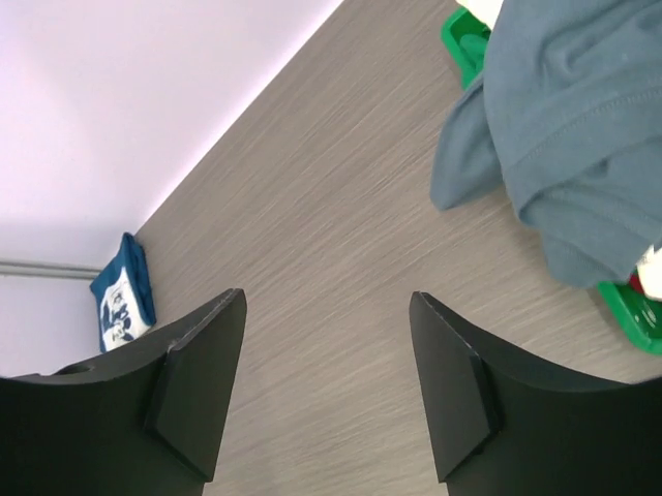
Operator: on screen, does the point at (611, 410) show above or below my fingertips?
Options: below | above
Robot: below
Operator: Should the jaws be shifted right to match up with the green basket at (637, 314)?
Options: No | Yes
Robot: Yes
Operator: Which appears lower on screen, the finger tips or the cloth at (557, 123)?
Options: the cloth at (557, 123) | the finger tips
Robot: the finger tips
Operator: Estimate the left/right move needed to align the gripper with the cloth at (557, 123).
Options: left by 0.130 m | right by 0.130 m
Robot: right by 0.130 m
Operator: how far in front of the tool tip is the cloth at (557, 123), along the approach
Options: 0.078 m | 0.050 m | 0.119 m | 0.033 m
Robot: 0.119 m
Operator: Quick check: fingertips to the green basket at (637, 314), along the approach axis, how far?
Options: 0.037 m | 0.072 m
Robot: 0.072 m
